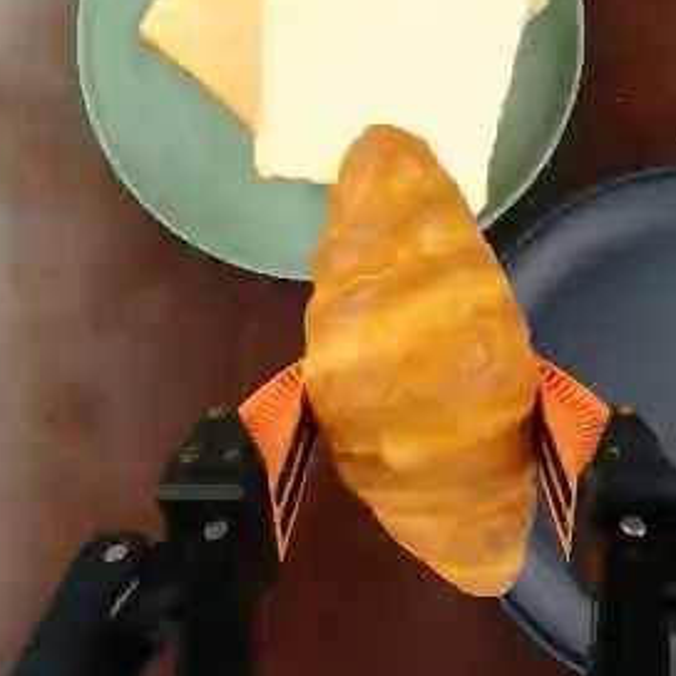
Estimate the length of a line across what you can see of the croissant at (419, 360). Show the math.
True span ≈ 6.1 cm
Endpoints: (307, 358), (535, 363)
Apparent span = √((535 − 307)² + (363 − 358)²) = 228 px
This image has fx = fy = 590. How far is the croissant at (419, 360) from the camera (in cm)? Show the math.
Depth = focal length × true span / apparent span = 590 × 6.1 / 228 = 15.8 cm
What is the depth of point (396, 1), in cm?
24.8
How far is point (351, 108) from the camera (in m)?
0.266
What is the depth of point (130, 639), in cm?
11.2
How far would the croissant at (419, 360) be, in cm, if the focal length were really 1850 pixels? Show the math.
Depth = focal length × true span / apparent span = 1850 × 6.1 / 228 = 49.5 cm
